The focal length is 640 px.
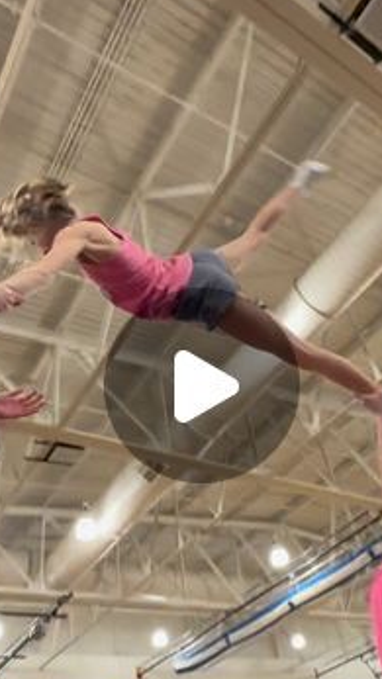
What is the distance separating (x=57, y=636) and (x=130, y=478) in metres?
4.34

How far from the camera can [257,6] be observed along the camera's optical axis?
8.05ft

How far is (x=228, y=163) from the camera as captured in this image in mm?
3422

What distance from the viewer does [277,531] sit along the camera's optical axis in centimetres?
845

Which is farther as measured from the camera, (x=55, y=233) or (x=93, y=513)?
(x=93, y=513)

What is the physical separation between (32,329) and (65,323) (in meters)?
0.32

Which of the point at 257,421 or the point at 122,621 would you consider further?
the point at 122,621

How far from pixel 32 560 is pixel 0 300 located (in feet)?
25.3

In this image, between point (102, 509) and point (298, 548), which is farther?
point (298, 548)

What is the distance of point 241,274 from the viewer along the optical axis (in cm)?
481

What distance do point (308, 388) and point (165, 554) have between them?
4.39m

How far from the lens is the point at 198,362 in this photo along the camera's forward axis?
5.98ft

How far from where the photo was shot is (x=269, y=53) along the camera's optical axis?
3.60 m

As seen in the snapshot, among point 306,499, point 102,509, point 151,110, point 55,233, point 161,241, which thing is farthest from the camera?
point 306,499

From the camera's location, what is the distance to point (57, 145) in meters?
3.91

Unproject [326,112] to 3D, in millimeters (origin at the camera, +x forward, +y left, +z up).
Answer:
(3945, -817, 1361)

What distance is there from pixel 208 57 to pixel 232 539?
680cm

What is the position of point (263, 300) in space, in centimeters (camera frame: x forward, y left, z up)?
(510, -58, 30)

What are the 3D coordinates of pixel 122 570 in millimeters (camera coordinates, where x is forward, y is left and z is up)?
(8694, 956, -3229)

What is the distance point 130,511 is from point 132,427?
12.0ft

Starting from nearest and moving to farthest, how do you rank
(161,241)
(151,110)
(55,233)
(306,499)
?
(55,233), (151,110), (161,241), (306,499)

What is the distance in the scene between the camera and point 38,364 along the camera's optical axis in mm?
5337

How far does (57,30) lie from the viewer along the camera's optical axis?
330 centimetres
